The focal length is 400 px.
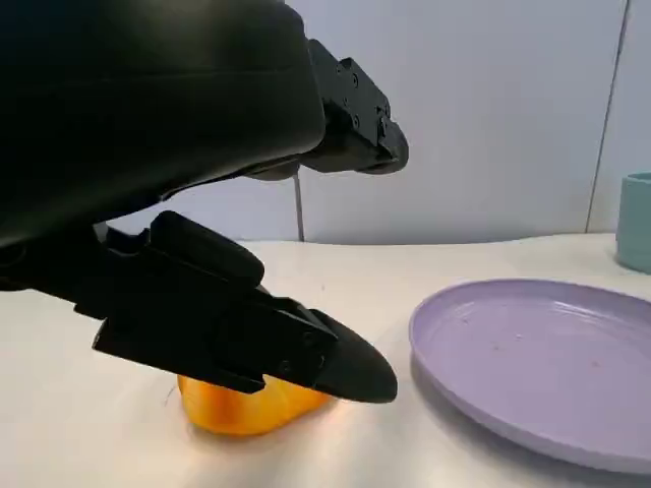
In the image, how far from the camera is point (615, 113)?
481 millimetres

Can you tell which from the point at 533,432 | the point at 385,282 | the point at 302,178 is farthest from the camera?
the point at 302,178

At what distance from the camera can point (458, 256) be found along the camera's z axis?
1.604ft

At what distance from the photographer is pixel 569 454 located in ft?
0.60

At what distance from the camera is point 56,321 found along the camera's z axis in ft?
1.27

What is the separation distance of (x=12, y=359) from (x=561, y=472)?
0.40 meters

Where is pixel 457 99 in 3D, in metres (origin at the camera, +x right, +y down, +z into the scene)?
(0.156, -0.183, 0.495)

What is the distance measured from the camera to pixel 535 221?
1.775 ft

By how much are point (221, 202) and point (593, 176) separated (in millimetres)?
503

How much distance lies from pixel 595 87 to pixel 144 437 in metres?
0.57

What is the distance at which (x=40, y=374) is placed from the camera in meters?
0.31

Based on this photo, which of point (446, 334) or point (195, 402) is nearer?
point (195, 402)

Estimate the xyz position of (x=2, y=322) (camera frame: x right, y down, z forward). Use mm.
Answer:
(-323, 76, 389)

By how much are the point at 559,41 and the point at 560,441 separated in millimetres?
459

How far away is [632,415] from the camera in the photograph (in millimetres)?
220

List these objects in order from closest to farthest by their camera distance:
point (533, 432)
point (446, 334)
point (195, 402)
point (533, 432)
point (195, 402)
point (446, 334)

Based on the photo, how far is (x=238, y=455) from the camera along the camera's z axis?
0.733ft

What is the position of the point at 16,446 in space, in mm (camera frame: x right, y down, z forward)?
(-189, 122, 239)

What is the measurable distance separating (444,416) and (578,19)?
467mm

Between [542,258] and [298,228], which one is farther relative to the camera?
[298,228]

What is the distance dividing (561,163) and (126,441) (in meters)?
0.55

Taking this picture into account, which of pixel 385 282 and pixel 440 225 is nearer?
pixel 385 282

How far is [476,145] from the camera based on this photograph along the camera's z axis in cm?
51.2
